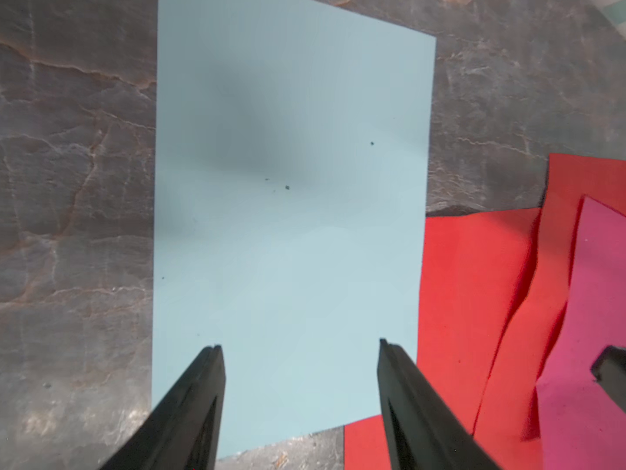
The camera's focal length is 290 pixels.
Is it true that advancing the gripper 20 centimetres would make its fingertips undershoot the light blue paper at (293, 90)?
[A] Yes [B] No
B
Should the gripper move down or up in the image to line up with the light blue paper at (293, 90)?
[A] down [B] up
B
